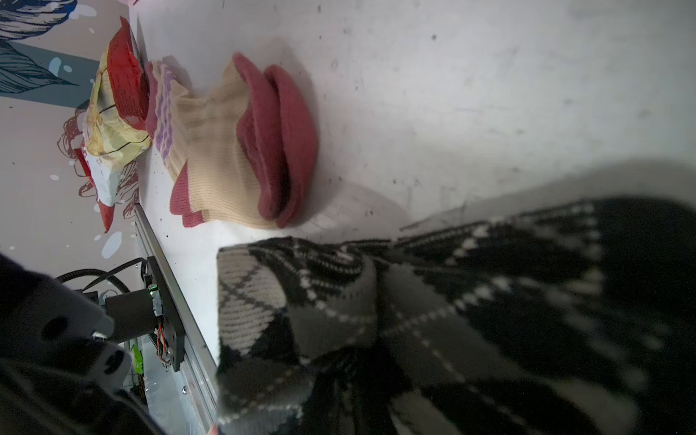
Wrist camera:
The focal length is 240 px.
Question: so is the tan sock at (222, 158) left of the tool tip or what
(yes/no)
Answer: yes

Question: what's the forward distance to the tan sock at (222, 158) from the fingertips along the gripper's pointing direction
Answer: 99 millimeters

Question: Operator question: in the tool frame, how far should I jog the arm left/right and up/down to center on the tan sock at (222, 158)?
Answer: 81 millimeters to the left, 46 millimeters up

